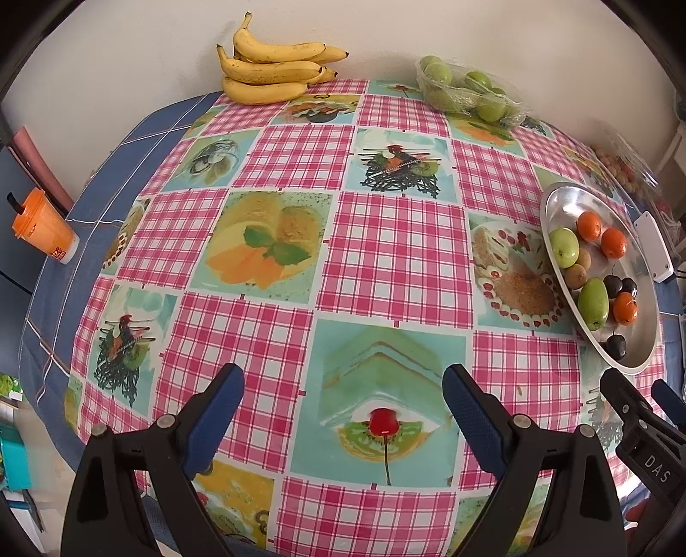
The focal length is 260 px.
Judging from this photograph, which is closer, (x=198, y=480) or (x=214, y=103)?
(x=198, y=480)

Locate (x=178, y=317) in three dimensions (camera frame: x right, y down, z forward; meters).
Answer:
(-0.144, 0.020, 0.200)

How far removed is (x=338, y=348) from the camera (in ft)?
0.61

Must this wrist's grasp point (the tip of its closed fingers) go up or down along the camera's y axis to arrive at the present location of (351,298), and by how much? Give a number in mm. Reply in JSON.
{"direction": "up", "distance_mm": 32}

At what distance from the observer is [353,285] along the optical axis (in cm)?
20.5

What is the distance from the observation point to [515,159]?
26.5cm

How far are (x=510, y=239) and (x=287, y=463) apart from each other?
0.899 ft

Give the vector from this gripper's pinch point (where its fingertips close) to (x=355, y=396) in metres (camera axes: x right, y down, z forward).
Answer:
(0.009, 0.035, 0.041)

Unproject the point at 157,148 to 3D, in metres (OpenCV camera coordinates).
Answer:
(-0.328, -0.261, 0.330)

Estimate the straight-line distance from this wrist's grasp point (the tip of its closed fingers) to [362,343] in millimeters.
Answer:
58

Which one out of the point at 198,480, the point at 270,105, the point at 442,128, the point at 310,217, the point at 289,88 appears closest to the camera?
the point at 198,480

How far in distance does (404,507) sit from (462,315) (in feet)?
0.49

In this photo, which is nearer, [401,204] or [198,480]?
[198,480]

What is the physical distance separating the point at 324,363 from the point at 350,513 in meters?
0.11

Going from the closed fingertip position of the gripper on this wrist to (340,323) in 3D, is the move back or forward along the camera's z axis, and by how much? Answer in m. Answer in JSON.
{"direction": "forward", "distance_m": 0.063}

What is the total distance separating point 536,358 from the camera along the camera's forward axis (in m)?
0.17

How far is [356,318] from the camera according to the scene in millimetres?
194

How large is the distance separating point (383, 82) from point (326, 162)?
0.28 m

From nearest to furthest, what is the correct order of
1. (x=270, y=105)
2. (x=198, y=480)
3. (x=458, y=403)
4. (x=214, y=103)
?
(x=458, y=403) → (x=198, y=480) → (x=270, y=105) → (x=214, y=103)

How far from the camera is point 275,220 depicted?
0.774 ft

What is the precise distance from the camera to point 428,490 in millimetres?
139

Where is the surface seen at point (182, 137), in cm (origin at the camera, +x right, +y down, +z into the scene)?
(-27.1, -26.8, 32.9)

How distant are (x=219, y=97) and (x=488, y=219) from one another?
0.55 meters

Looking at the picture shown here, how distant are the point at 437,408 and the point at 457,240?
146 millimetres

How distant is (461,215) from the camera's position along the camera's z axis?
229 mm

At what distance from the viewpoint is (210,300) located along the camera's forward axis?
0.676 feet

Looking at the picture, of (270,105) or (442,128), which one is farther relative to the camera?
(270,105)
